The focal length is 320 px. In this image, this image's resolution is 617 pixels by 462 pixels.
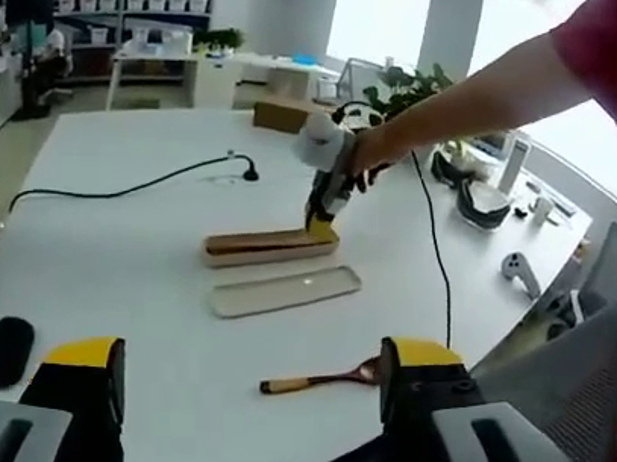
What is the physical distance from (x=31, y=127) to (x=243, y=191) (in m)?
3.508

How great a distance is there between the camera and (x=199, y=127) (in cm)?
95.4

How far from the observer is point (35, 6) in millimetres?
2013

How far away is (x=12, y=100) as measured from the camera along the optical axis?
8.151 ft

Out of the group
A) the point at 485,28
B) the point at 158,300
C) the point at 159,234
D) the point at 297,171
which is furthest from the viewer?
the point at 485,28

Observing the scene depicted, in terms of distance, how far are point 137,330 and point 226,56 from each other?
312.6 centimetres

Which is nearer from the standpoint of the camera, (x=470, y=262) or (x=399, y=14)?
(x=470, y=262)

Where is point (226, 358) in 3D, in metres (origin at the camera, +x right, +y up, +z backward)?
(-0.093, -0.154, -0.354)

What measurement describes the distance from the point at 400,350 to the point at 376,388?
30.7 centimetres

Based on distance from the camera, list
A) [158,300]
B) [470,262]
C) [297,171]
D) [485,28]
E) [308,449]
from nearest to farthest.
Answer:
1. [308,449]
2. [158,300]
3. [470,262]
4. [297,171]
5. [485,28]

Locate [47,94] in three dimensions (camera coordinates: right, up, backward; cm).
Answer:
(-350.7, 178.0, -297.6)

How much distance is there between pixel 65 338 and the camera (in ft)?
0.957

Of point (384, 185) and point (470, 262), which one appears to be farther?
point (384, 185)

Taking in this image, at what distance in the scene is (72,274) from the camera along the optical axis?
37.0cm

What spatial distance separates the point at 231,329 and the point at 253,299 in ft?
0.209

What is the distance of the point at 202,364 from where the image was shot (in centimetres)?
33.6

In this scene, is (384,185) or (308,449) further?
(384,185)

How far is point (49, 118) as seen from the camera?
2.669 m

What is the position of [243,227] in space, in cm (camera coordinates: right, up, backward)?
(-11.8, 0.5, -57.4)

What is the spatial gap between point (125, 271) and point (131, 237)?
0.085 m

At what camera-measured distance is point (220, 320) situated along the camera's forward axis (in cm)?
39.6

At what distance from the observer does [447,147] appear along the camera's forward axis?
3.618 feet

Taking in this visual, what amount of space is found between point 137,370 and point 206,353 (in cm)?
8.6
